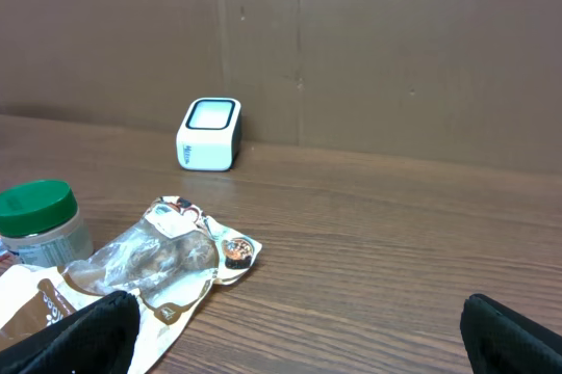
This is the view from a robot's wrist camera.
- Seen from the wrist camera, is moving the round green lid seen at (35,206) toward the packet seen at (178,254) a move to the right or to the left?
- Right.
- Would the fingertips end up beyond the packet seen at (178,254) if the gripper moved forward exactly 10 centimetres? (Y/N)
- N.
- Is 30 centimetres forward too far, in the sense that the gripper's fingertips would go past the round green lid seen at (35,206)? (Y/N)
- Y.
